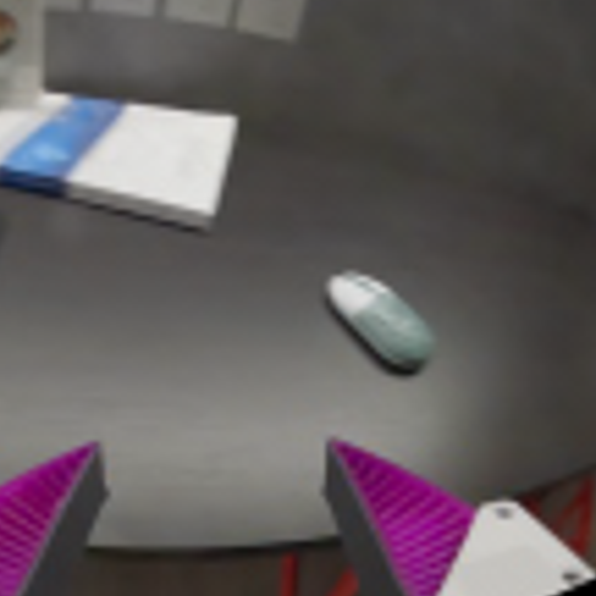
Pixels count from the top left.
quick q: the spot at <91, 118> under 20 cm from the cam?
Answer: Nope
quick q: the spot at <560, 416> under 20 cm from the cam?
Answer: Nope
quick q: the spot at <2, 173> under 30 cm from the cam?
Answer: Nope
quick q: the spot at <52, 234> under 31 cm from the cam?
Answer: Nope
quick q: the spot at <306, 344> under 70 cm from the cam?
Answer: Yep
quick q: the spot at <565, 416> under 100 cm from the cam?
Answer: Yep
